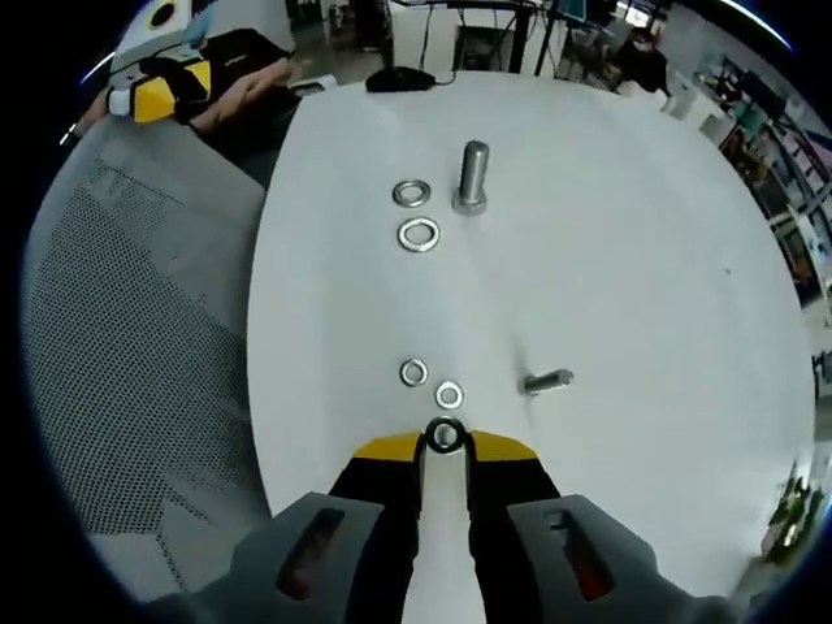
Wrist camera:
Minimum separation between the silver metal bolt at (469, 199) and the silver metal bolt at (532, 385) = 144 mm
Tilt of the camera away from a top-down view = 20 degrees
